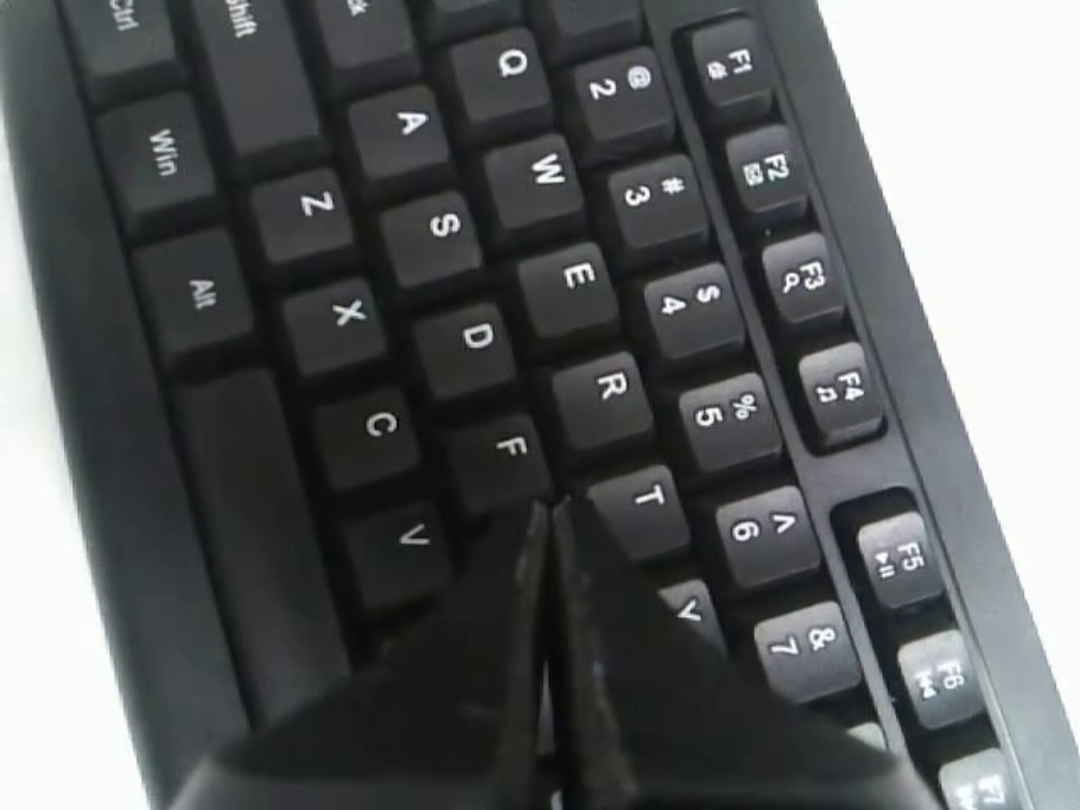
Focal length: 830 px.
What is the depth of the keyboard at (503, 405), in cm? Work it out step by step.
True size ≈ 14.6 cm
Opposite edges: (61, 405), (954, 405)
Apparent size = 954 − 61 = 893 px
Depth = focal length × true size / apparent size = 830 × 14.6 / 893 = 13.6 cm
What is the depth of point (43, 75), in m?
0.140
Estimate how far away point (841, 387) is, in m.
0.136
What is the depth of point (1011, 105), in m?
0.163
